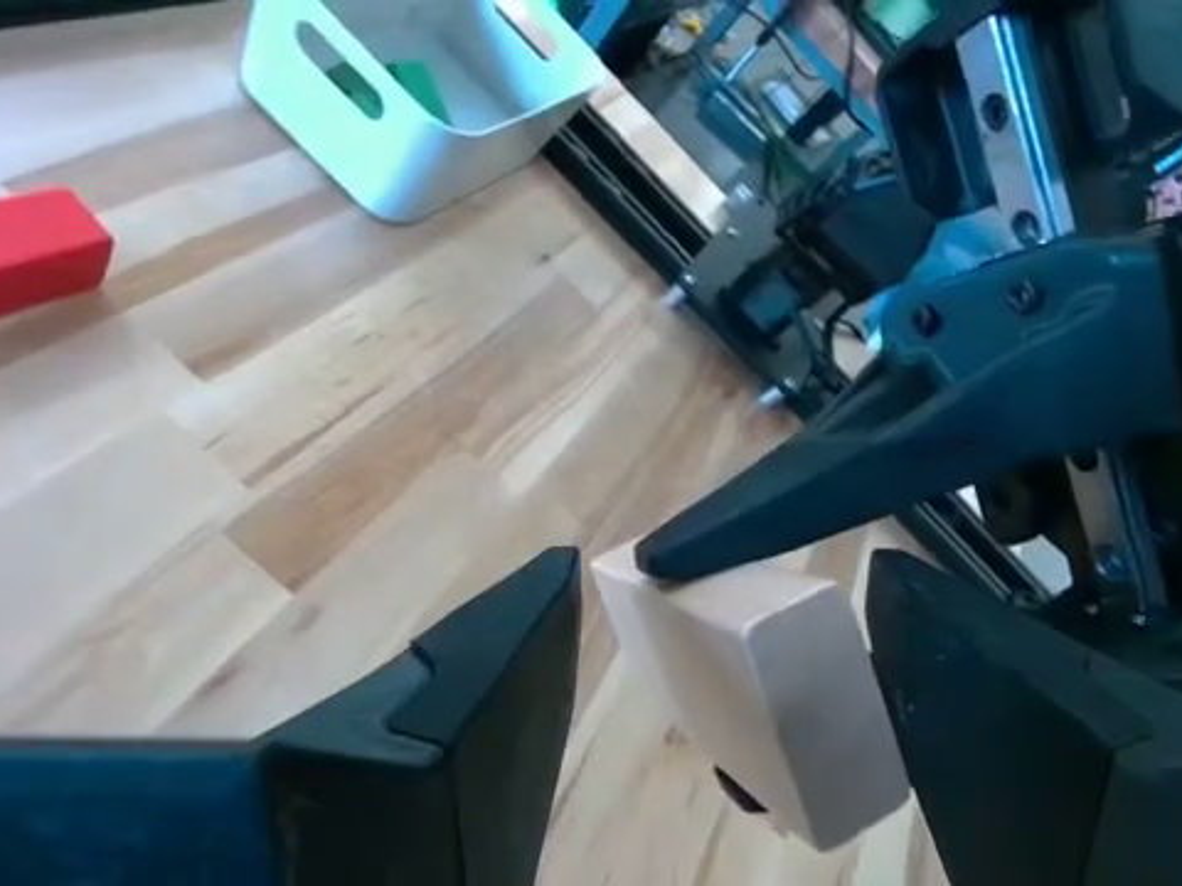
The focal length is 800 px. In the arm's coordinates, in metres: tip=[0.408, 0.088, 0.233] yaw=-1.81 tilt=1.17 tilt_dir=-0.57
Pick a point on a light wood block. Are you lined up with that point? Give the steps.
Light wood block: pixel (771, 678)
Where the gripper would land, going straight down: (738, 589)
Gap right in the image ≈ -0.004 m
Gap up in the image ≈ -0.017 m
Image right, in the arm's axes = (cos(yaw), sin(yaw)) = (cos(-1.81), sin(-1.81)) = (-0.237, -0.972)
Image up, in the arm's axes = (-sin(yaw), cos(yaw)) = (0.972, -0.237)
Move = gap right · image right + gap up · image up = -0.004 · (-0.237, -0.972) + (-0.017) · (0.972, -0.237) = (-0.016, 0.008) m
Target = tip + move = (0.408, 0.088) + (-0.016, 0.008) = (0.392, 0.096) m
Distance to move = √((-0.016)² + 0.008²) = 0.018 m
Lined up (within 0.02 m)? 0.018 < 0.02, so yes
